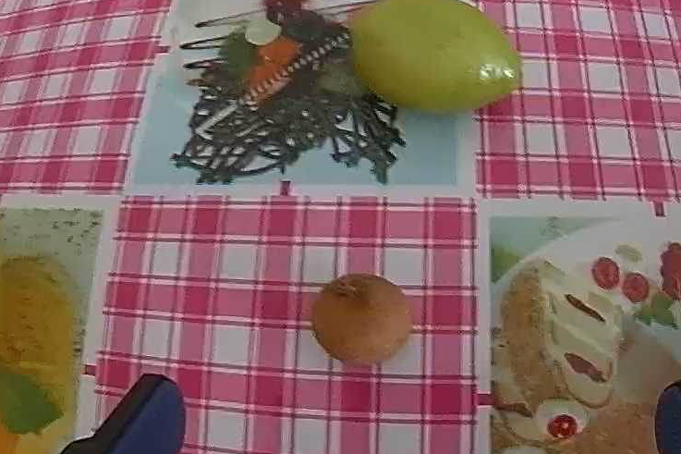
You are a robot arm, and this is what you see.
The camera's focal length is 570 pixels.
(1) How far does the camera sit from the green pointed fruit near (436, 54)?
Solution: 165 millimeters
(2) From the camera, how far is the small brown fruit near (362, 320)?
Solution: 146 millimeters
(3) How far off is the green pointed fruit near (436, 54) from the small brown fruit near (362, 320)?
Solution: 80 millimeters
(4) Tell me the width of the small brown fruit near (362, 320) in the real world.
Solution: 27 millimeters
